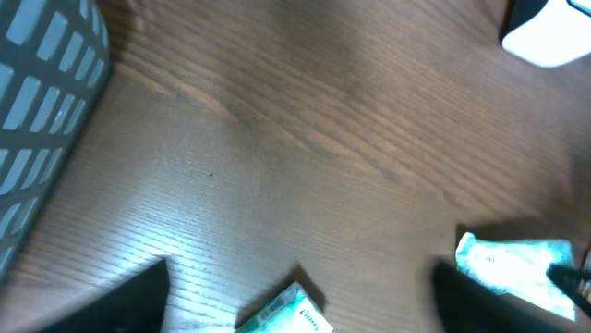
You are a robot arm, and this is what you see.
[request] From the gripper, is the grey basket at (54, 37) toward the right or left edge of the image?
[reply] left
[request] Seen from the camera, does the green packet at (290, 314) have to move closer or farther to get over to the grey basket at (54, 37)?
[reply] closer
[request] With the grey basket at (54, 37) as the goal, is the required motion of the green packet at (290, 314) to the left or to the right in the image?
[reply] left
